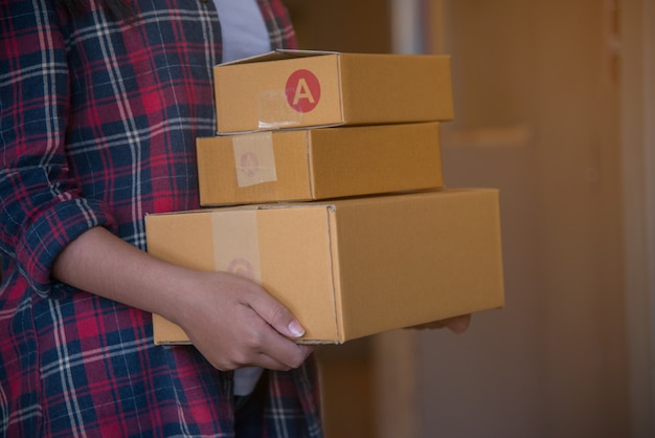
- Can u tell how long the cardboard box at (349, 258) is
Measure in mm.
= 331
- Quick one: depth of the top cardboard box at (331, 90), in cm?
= 132.0
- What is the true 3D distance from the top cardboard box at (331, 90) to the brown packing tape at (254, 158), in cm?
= 10.4
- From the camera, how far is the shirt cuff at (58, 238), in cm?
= 131.2
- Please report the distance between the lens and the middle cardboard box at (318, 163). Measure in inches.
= 51.8
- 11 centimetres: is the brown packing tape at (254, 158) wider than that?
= no
